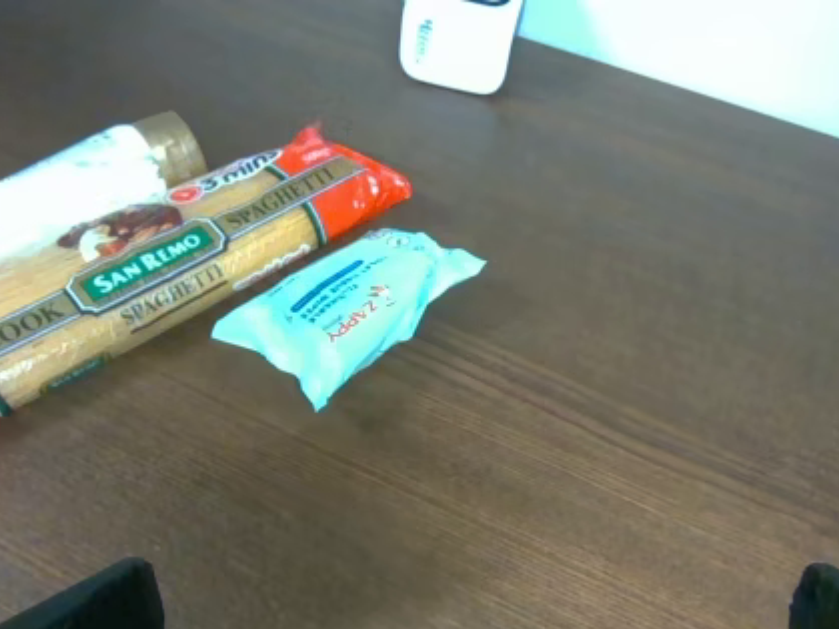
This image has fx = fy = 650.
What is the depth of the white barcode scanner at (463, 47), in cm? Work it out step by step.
Physical size ≈ 9.1 cm
Edge pixels: (401, 47), (511, 47)
Apparent size = 511 − 401 = 110 px
Distance from the camera = focal length × physical size ÷ apparent size = 650 × 9.1 ÷ 110 = 53.8 cm
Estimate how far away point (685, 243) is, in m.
0.456
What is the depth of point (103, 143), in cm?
36.8
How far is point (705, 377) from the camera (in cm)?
37.5
